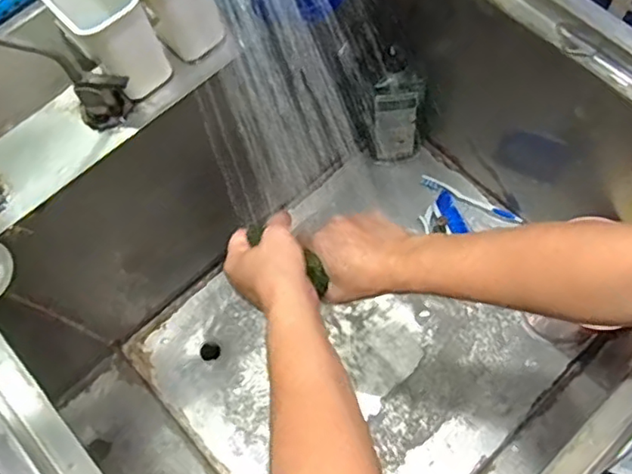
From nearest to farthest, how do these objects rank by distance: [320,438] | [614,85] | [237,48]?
[320,438] → [614,85] → [237,48]

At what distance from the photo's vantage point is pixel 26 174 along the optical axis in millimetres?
649

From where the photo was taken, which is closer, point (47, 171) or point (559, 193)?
point (47, 171)

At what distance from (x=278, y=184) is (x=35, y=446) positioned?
44.1cm

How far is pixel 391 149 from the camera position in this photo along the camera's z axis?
101.1 cm

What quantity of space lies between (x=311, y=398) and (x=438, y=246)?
16.5cm

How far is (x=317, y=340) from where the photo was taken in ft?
1.468

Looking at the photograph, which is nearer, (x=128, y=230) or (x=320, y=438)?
(x=320, y=438)

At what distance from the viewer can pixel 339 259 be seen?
524 mm

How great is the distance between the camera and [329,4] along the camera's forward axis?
0.739 meters

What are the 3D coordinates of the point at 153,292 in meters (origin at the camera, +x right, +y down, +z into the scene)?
(-0.265, 0.092, 0.996)

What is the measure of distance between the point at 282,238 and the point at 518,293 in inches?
7.66

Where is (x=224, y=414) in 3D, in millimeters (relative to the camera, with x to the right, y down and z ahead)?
(-140, 277, 932)

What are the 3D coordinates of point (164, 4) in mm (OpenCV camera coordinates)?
(-157, -243, 637)

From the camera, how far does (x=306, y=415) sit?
0.392 metres

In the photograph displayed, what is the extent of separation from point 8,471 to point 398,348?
22.86 inches

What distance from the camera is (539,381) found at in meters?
0.889

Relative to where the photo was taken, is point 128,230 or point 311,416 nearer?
point 311,416

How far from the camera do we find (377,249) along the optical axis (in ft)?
1.687

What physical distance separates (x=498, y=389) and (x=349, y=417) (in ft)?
1.852

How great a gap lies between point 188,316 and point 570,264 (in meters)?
0.721

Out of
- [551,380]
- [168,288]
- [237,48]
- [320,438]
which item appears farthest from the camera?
[168,288]

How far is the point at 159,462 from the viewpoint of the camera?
93.5 centimetres
